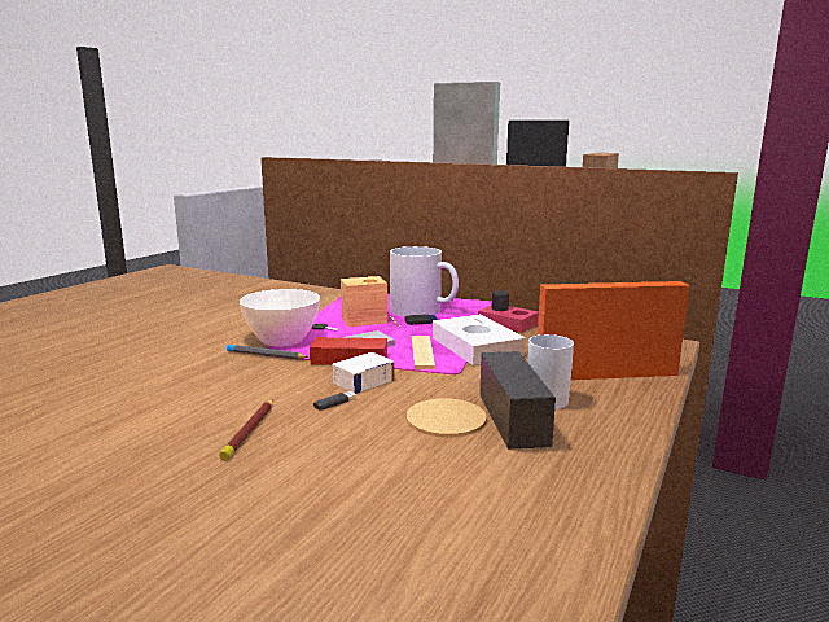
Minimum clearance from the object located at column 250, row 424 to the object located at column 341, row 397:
1.8 inches
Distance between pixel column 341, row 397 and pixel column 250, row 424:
4.4 inches
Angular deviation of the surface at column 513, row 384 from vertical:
90 degrees
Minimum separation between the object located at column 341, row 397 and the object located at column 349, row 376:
0.2 inches
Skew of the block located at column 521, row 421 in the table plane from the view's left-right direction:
83 degrees
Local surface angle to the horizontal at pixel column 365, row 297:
90 degrees
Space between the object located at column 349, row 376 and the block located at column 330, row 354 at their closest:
0.6 inches
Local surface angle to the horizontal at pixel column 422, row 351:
0 degrees
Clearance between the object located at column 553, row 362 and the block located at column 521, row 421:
0.2 inches
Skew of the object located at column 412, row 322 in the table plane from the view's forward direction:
78 degrees
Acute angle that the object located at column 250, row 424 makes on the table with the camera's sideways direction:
82 degrees
